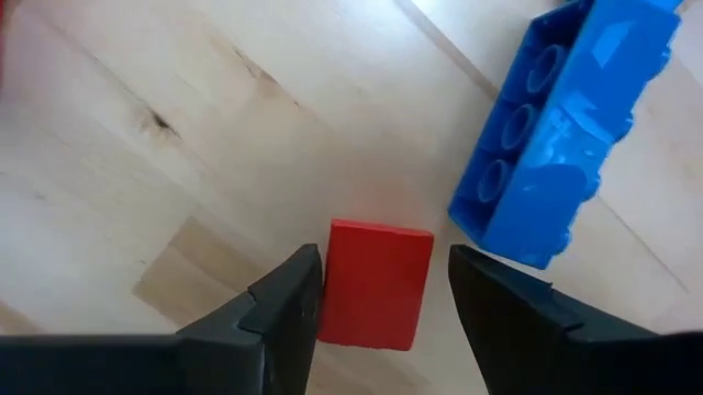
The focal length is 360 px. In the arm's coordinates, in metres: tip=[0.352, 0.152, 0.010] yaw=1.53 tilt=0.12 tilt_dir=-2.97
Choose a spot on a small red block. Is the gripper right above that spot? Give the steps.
Small red block: pixel (375, 282)
Spot straight below the gripper: (391, 259)
Offset right in the picture ≈ -0.005 m
Offset up in the picture ≈ -0.007 m
Picture right, in the arm's axes = (cos(yaw), sin(yaw)) = (cos(1.53), sin(1.53)) = (0.041, 0.999)
Picture up, in the arm's axes = (-sin(yaw), cos(yaw)) = (-0.999, 0.041)
Move = offset right × picture right + offset up × picture up = -0.005 × (0.041, 0.999) + (-0.007) × (-0.999, 0.041) = (0.007, -0.005) m
New position = tip + move = (0.352, 0.152) + (0.007, -0.005) = (0.359, 0.147) m
Distance to move = √(0.007² + (-0.005)²) = 0.009 m
Lined up (within 0.02 m)? 0.009 < 0.02, so yes
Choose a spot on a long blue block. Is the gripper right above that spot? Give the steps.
Long blue block: pixel (560, 131)
Spot straight below the gripper: (391, 259)
Offset right in the picture ≈ 0.038 m
Offset up in the picture ≈ 0.040 m
Picture right, in the arm's axes = (cos(yaw), sin(yaw)) = (cos(1.53), sin(1.53)) = (0.041, 0.999)
Picture up, in the arm's axes = (-sin(yaw), cos(yaw)) = (-0.999, 0.041)
Move = offset right × picture right + offset up × picture up = 0.038 × (0.041, 0.999) + 0.040 × (-0.999, 0.041) = (-0.038, 0.040) m
New position = tip + move = (0.352, 0.152) + (-0.038, 0.040) = (0.314, 0.192) m
Distance to move = √((-0.038)² + 0.040²) = 0.055 m
Lined up (within 0.02 m)? 0.055 ≥ 0.02, so no
